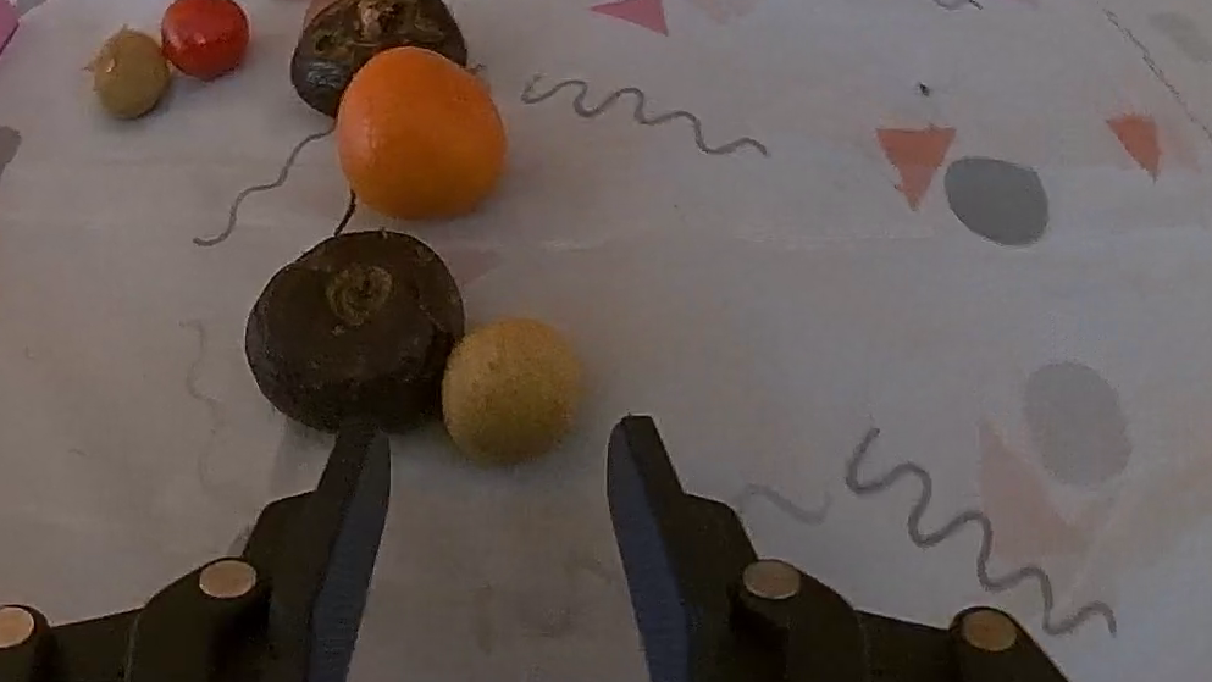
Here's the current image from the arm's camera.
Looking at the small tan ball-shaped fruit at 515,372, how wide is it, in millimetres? about 25 mm
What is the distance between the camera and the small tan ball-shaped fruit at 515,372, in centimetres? about 13.1 cm
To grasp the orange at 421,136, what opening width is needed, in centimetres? about 3.8 cm
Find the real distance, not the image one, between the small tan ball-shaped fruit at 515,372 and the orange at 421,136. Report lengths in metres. about 0.058 m
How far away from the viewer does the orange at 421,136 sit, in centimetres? about 16.1 cm
